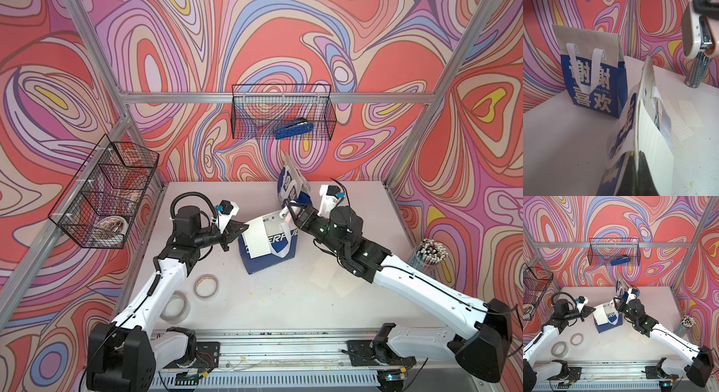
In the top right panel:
need distance the small pink-white stapler seen at (698, 33) to the spot at (567, 28)
I need it in inches. Just the number.
Answer: 12.5
Give me the range from the camera to the spot at (563, 127). I need it in inches. Just the number.
Answer: 16.3
Assess if the spot at (524, 127) is at a larger distance from the camera than the small pink-white stapler seen at (698, 33). Write 1 for yes and 0 for no.
Answer: 1
What distance separates the spot at (715, 164) from the camera (inches)? Just the number.
Answer: 12.0
Less than 5.1 inches from the camera: is that where the spot at (687, 162) is? Write 1 for yes and 0 for no.
Answer: 0
Can you measure the spot at (687, 162) to the spot at (524, 127) (inches)? Just the number.
Answer: 21.1
depth of the spot at (705, 156)
I need it in inches. Just the number.
Answer: 12.7
